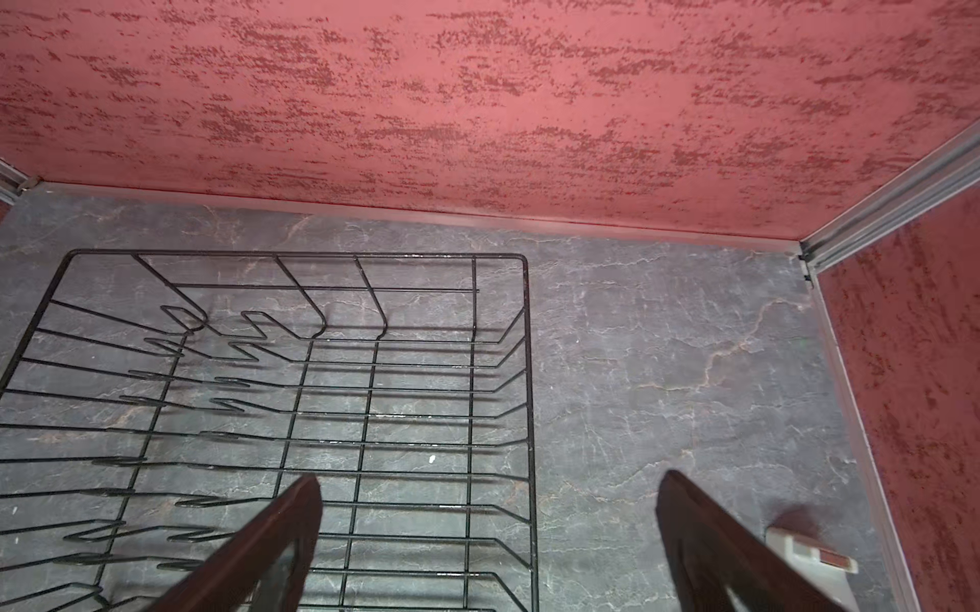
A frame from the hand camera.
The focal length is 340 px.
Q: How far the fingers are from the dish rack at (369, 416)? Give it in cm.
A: About 31.7 centimeters straight-line.
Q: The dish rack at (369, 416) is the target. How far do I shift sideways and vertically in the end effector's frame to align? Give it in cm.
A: Go 12.9 centimeters left and 18.8 centimeters down.
